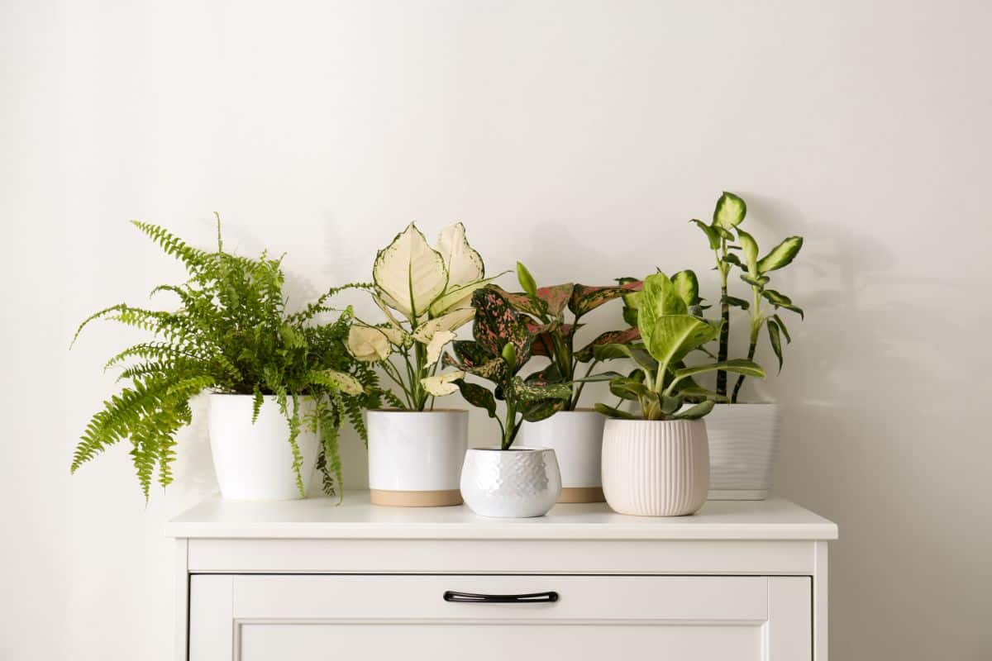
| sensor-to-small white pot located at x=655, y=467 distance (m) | 1.58 |
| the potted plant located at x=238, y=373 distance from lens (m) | 1.66 |
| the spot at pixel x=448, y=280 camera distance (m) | 1.70 |
